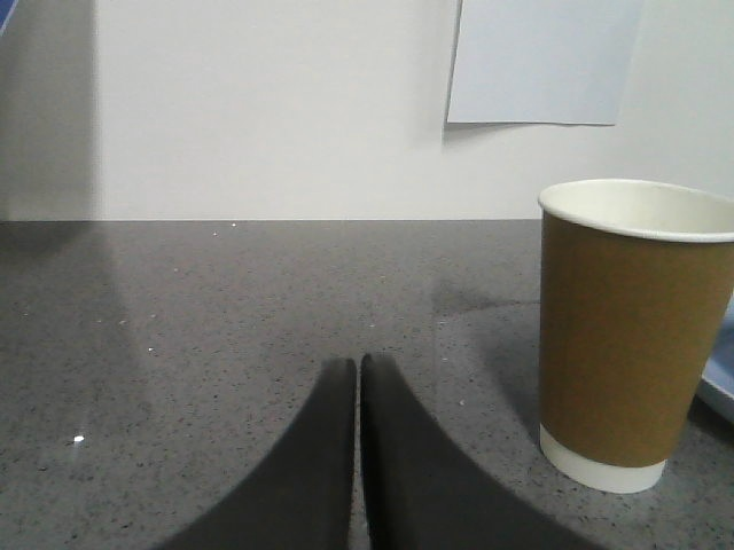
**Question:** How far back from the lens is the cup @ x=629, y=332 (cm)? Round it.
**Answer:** 23cm.

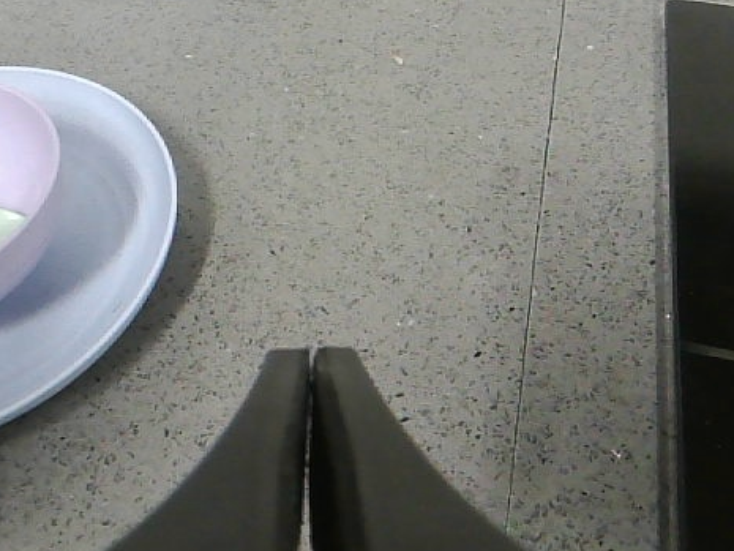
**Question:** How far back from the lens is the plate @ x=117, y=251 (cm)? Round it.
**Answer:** 36cm.

